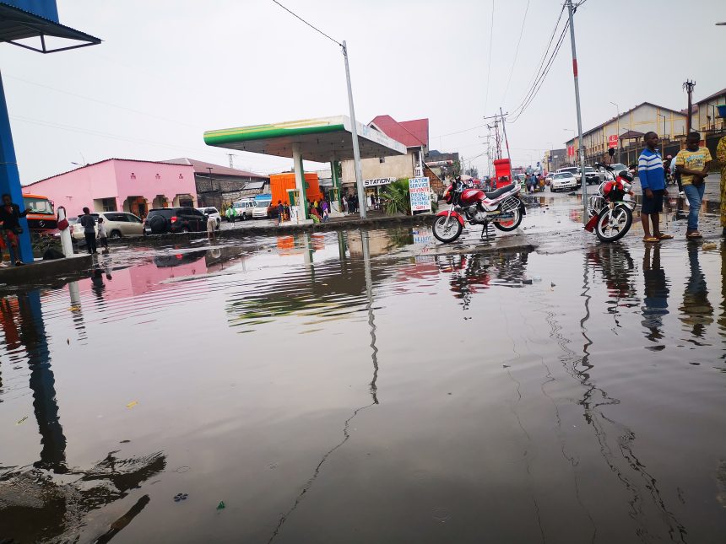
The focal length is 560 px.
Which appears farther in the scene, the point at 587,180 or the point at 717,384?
the point at 587,180

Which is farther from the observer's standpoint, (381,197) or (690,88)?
(690,88)

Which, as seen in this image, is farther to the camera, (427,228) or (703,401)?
(427,228)

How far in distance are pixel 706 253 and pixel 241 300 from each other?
6.63 m

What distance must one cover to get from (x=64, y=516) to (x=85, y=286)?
10.7 meters

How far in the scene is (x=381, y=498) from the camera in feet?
7.53

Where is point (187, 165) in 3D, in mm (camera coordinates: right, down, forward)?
(-16702, -10142, 53375)

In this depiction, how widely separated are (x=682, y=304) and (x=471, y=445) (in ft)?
11.5

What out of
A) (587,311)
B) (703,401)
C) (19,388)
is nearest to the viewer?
(703,401)

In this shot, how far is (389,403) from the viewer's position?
3342 millimetres

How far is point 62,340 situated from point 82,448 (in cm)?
358

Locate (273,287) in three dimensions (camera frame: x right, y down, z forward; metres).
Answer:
(-1.42, 0.24, 8.82)

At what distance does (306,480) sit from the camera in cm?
251

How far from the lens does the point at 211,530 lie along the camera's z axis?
7.17 ft

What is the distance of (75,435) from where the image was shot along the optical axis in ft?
10.8

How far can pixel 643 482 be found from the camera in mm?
2248

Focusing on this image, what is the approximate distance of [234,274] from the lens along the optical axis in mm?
11211

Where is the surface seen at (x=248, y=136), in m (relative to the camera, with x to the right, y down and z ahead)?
(-5.43, -6.45, 26.58)

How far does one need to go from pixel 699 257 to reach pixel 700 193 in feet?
8.21

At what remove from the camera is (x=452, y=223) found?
522 inches

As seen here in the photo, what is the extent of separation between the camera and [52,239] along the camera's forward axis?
67.1 feet

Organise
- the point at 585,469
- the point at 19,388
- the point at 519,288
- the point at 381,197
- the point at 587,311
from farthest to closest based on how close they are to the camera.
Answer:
the point at 381,197
the point at 519,288
the point at 587,311
the point at 19,388
the point at 585,469

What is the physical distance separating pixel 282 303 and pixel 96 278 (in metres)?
8.17
